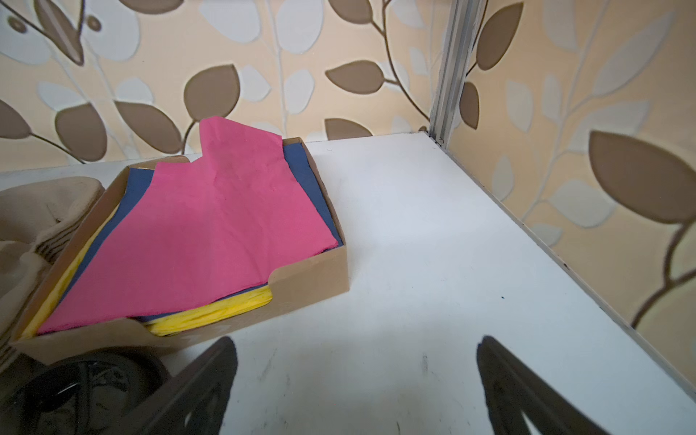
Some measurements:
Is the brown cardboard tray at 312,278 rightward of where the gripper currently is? No.
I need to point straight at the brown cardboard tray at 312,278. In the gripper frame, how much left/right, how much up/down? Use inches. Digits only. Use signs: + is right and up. [-1.4, -1.7]
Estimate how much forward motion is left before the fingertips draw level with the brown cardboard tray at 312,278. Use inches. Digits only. 3.6
